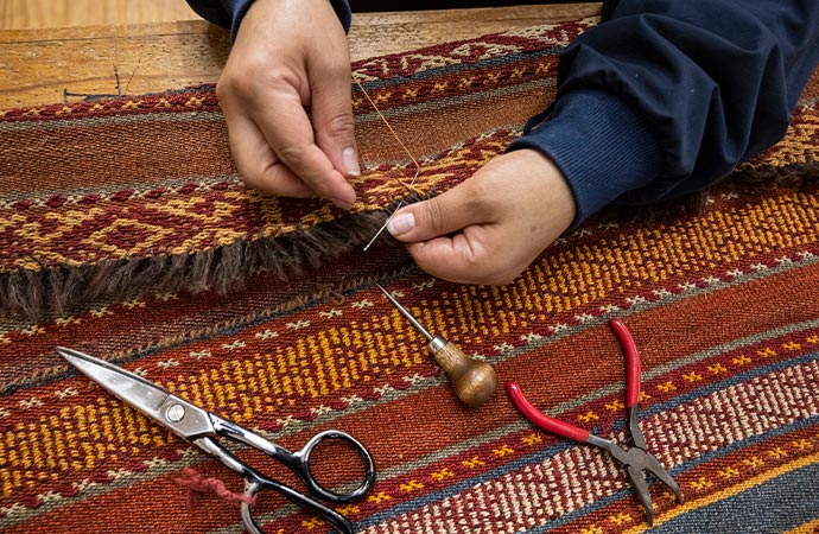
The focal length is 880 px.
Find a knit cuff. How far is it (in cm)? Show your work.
Position in the image: (596, 148)
Opposite edges: (547, 120), (651, 180)
Size in pixels = √((651 − 547)² + (180 − 120)²) = 120 px
Actual size ≈ 7.6 cm
Depth = focal length × actual size / size in pixels = 880 × 7.6 / 120 = 55.7 cm
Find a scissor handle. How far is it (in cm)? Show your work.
Position in the image: (303, 457)
Opposite edges: (210, 418), (374, 482)
Size in pixels = √((374 − 210)² + (482 − 418)²) = 176 px
Actual size ≈ 10.7 cm
Depth = focal length × actual size / size in pixels = 880 × 10.7 / 176 = 53.5 cm
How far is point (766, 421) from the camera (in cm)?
60.1
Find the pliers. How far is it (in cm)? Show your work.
Position in the image: (634, 434)
Opposite edges: (513, 382), (679, 501)
Size in pixels = √((679 − 513)² + (501 − 382)²) = 204 px
Actual size ≈ 13.3 cm
Depth = focal length × actual size / size in pixels = 880 × 13.3 / 204 = 57.4 cm
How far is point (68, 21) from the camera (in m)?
0.627
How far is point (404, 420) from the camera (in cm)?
57.2
